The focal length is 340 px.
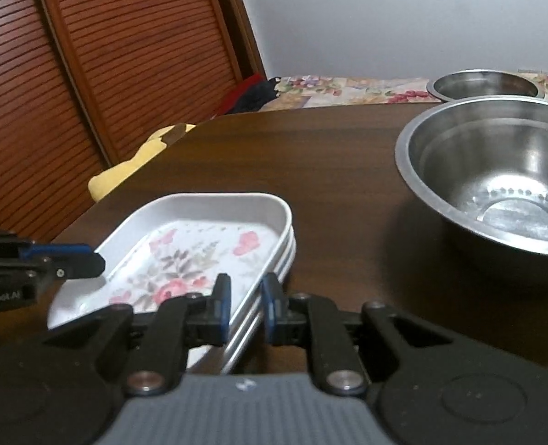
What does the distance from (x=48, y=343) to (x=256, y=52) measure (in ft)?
8.097

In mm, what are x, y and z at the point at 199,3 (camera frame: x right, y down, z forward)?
(-273, -841, 1087)

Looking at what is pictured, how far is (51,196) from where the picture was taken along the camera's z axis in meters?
0.769

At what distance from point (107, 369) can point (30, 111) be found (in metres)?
0.903

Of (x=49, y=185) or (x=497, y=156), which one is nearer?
(x=497, y=156)

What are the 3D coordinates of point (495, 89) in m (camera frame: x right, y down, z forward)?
(0.246, -0.140, 0.292)

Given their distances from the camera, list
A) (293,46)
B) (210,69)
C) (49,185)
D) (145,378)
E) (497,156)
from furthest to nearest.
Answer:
(293,46)
(210,69)
(49,185)
(497,156)
(145,378)

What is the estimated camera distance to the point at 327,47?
2018 mm

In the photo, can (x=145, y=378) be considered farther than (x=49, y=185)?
No

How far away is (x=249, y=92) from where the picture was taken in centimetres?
129.9

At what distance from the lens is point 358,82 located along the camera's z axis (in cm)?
137.0

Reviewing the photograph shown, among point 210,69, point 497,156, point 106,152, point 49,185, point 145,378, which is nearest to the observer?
point 145,378

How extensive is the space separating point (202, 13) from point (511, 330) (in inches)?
53.45

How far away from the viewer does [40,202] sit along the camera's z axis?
74.0 centimetres

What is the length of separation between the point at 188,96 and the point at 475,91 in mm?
1015

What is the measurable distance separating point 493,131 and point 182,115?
107.1 centimetres

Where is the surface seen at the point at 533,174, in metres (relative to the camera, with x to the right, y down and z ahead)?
(0.198, -0.033, 0.199)

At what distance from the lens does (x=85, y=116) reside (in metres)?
0.820

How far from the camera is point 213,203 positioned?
211 mm

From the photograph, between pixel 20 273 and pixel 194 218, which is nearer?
pixel 20 273

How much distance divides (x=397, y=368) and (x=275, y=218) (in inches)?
5.15

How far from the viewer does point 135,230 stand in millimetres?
220

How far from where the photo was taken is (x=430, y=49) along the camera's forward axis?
171.6 cm
